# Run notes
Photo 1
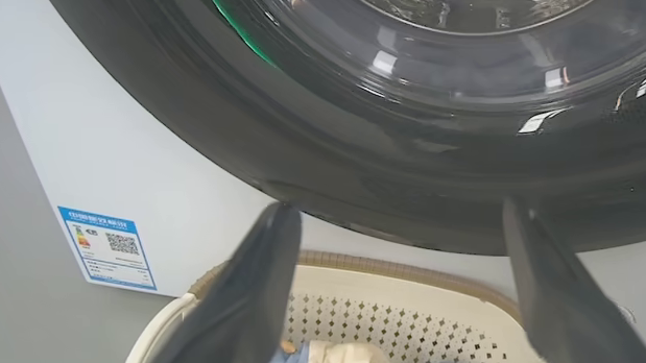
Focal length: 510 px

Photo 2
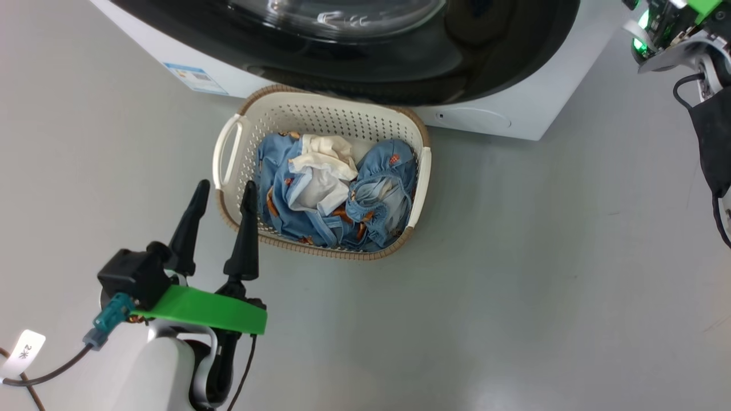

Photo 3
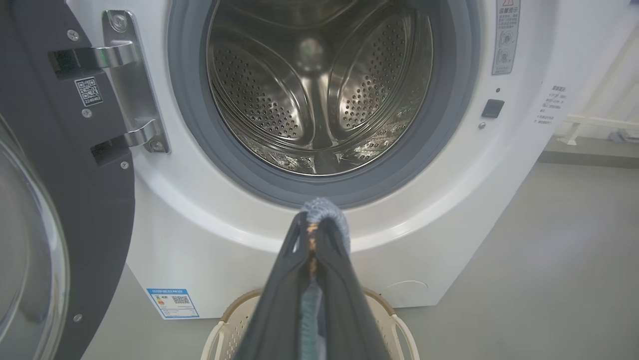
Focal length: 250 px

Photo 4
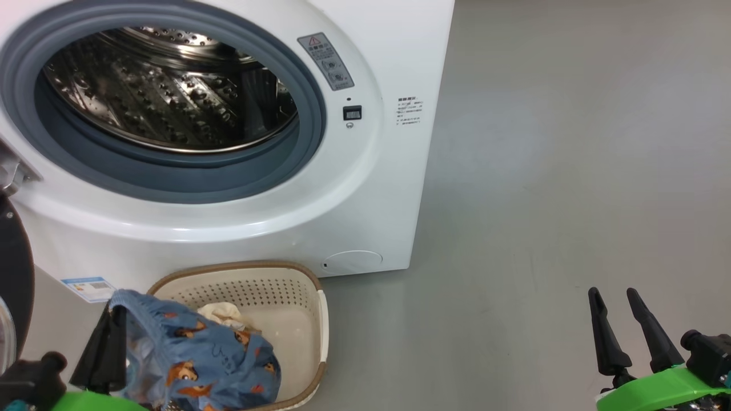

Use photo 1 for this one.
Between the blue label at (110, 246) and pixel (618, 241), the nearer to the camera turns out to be pixel (618, 241).
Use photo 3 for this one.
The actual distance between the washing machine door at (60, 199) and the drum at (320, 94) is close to forty-eight centimetres.
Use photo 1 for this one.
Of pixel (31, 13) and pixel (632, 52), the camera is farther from pixel (31, 13).
